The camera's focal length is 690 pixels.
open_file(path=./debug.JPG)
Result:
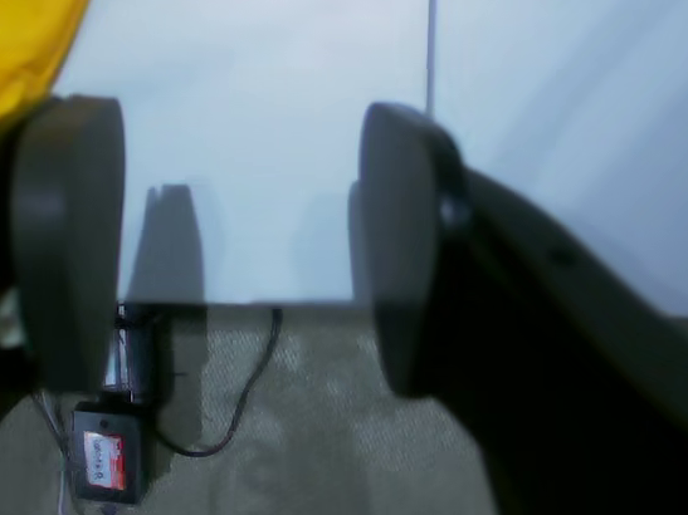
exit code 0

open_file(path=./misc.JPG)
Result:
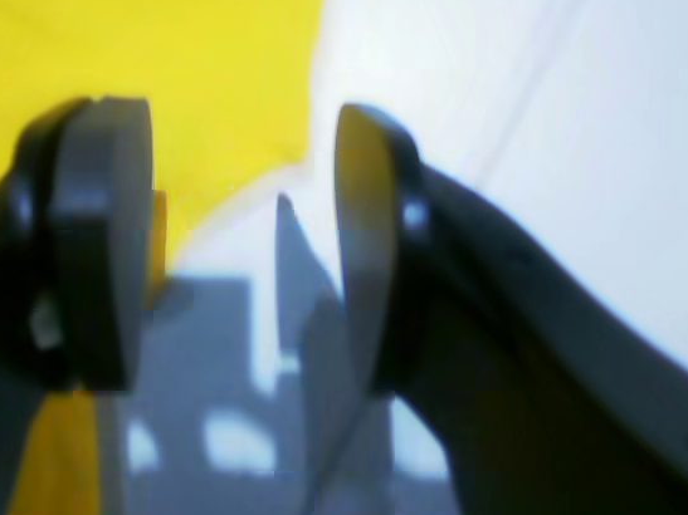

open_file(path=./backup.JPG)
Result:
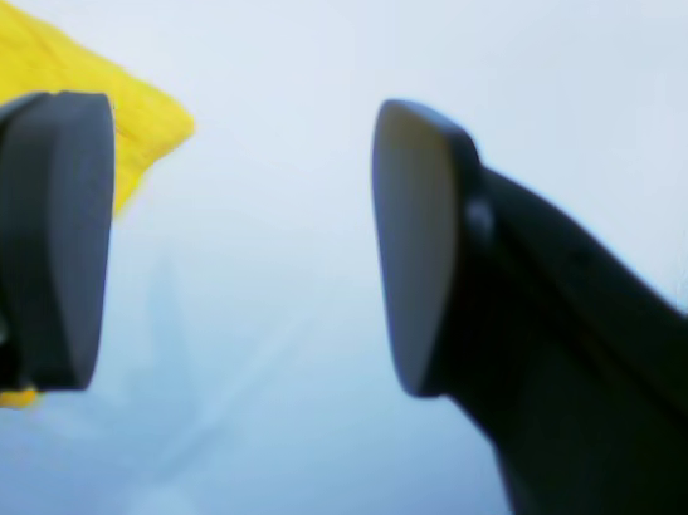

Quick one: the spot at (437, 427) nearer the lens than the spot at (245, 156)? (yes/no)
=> no
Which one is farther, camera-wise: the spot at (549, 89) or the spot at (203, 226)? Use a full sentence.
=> In terms of distance to the camera, between the spot at (549, 89) and the spot at (203, 226) the larger belongs to the spot at (549, 89).
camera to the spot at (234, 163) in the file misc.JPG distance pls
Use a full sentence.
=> The distance from the camera to the spot at (234, 163) in the file misc.JPG comes out to 19.4 centimetres.
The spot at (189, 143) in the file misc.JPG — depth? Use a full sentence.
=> The spot at (189, 143) in the file misc.JPG has a depth from the camera of 19.1 centimetres.
